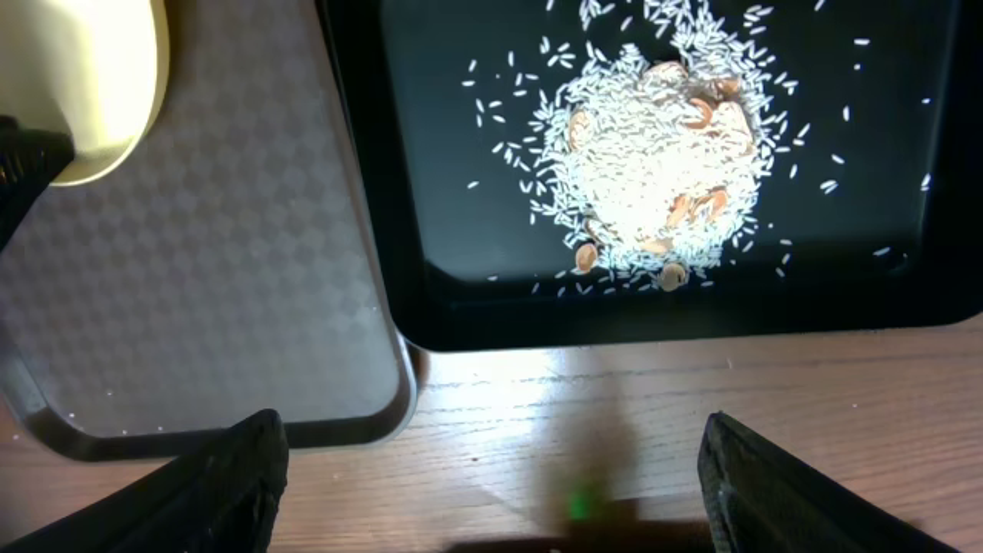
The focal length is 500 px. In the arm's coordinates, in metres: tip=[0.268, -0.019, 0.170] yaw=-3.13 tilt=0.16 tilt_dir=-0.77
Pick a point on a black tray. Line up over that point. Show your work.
Black tray: pixel (455, 235)
Spot straight below the gripper: (528, 235)
Offset right in the picture ≈ -0.040 m
Offset up in the picture ≈ -0.003 m
Picture right, in the arm's axes = (cos(yaw), sin(yaw)) = (cos(-3.13), sin(-3.13)) = (-1.000, -0.012)
Picture up, in the arm's axes = (-sin(yaw), cos(yaw)) = (0.012, -1.000)
Move = offset right * picture right + offset up * picture up = -0.040 * (-1.000, -0.012) + (-0.003) * (0.012, -1.000) = (0.040, 0.003) m
Target = tip + move = (0.268, -0.019) + (0.040, 0.003) = (0.308, -0.016) m
Length of the move = sqrt(0.040^2 + 0.003^2) = 0.040 m
Lined up before moving (within 0.02 m)? 0.040 >= 0.02, so no
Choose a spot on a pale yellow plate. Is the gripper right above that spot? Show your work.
Pale yellow plate: pixel (83, 46)
Spot straight below the gripper: (528, 235)
Offset right in the picture ≈ -0.240 m
Offset up in the picture ≈ 0.096 m
Picture right, in the arm's axes = (cos(yaw), sin(yaw)) = (cos(-3.13), sin(-3.13)) = (-1.000, -0.012)
Picture up, in the arm's axes = (-sin(yaw), cos(yaw)) = (0.012, -1.000)
Move = offset right * picture right + offset up * picture up = -0.240 * (-1.000, -0.012) + 0.096 * (0.012, -1.000) = (0.241, -0.093) m
Target = tip + move = (0.268, -0.019) + (0.241, -0.093) = (0.509, -0.112) m
Length of the move = sqrt(0.241^2 + (-0.093)^2) = 0.258 m
Lined up (within 0.02 m)? 0.258 >= 0.02, so no
